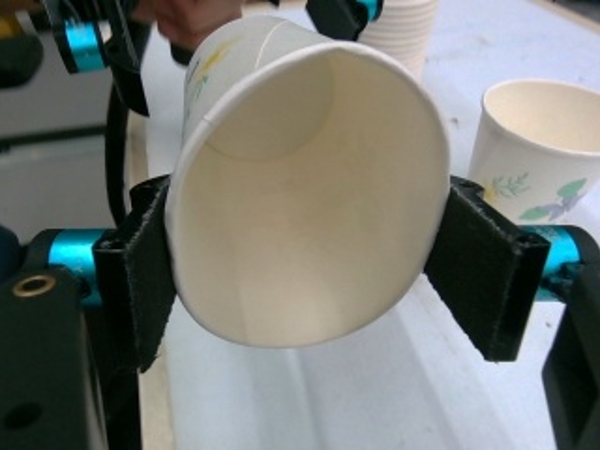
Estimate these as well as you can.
The spot at (87, 104) is at a depth of 171.5 cm.
The distance between the camera and the cup at pixel (304, 233) comes out to 12.5 cm.
As for the spot at (96, 297) and the spot at (49, 210), the farther away is the spot at (49, 210).
The distance between the lens and the spot at (287, 344) is 10.3 cm.
